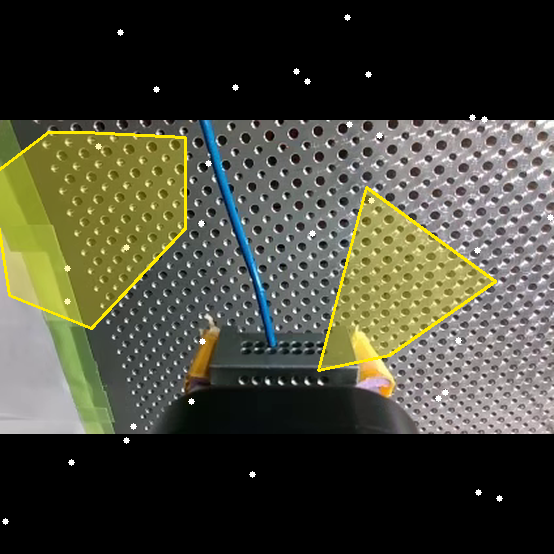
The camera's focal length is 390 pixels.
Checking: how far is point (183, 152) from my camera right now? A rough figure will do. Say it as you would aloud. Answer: Thirty-four centimetres.
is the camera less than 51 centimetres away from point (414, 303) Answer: Yes.
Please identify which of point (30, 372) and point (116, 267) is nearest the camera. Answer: Point (116, 267).
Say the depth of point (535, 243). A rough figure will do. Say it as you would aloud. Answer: Thirty-six centimetres.
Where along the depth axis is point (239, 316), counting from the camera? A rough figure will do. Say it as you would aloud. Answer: Forty-one centimetres.
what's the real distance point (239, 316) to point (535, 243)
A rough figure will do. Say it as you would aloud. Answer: Twenty-nine centimetres.
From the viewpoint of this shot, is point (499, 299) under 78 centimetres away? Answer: Yes.
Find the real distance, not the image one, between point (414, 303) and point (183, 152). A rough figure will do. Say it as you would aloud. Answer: Twenty-six centimetres.
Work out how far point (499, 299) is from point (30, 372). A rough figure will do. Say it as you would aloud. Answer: Fifty-three centimetres.
